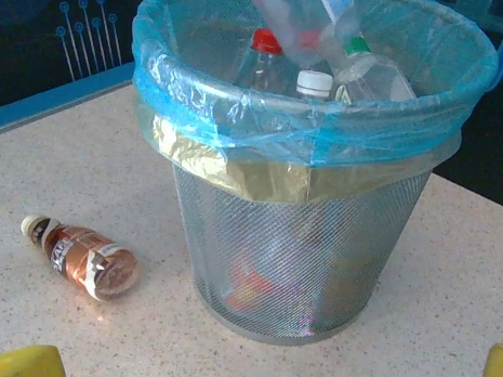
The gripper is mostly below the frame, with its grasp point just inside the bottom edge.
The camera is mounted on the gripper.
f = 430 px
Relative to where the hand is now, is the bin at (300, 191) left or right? right
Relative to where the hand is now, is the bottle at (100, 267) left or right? left
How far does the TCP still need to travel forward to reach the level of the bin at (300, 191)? 162 millimeters
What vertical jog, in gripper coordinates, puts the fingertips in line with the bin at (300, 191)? down by 29 millimeters
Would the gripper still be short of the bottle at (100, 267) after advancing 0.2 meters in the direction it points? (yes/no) yes
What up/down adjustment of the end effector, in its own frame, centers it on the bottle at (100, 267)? down by 162 millimeters
